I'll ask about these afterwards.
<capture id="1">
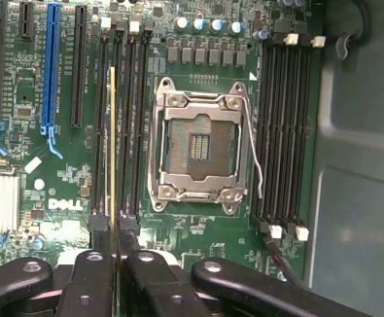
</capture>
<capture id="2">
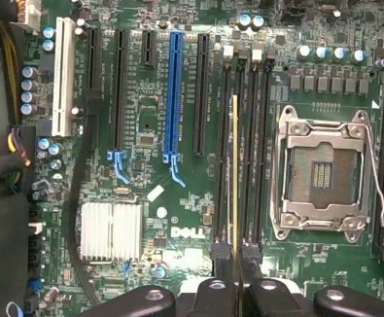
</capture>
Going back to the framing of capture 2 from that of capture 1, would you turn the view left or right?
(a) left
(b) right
(a)
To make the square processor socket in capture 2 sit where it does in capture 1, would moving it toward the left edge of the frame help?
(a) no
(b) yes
(b)
